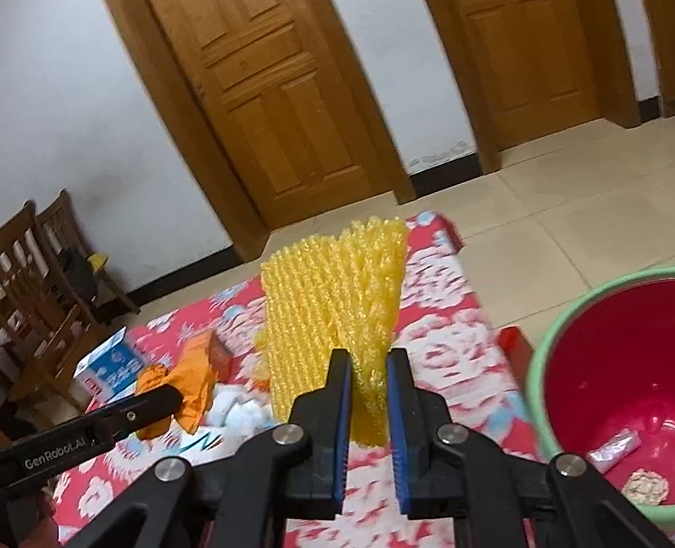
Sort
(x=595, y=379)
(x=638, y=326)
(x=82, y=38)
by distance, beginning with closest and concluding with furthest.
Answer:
(x=638, y=326) < (x=595, y=379) < (x=82, y=38)

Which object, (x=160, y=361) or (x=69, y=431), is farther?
(x=160, y=361)

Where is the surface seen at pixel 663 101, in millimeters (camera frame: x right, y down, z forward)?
(1743, -929, 1380)

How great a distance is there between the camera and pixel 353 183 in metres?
2.04

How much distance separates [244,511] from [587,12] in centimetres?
229.0

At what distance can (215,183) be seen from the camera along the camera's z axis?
1.92m

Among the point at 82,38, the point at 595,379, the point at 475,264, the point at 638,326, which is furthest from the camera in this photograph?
the point at 82,38

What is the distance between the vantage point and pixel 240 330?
1.597 ft

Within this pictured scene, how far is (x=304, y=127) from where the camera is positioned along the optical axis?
75.25 inches

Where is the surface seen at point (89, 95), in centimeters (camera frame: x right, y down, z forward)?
(-132.5, -91.7, 157.9)

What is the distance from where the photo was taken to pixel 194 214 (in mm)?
1972

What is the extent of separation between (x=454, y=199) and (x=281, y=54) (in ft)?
3.64

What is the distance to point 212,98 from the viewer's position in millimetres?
1871

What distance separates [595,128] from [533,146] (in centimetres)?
39.5

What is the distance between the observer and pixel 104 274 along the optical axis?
210.2cm

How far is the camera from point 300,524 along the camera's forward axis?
23.5cm

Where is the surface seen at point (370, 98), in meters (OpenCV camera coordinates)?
(0.137, -0.779, 1.590)

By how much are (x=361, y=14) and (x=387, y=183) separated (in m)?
0.91

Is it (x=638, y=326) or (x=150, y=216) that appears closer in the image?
(x=638, y=326)

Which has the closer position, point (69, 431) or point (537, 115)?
point (69, 431)

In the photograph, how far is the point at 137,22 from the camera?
56.47 inches

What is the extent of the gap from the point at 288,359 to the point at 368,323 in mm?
45

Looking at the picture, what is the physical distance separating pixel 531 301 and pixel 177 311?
0.92 m
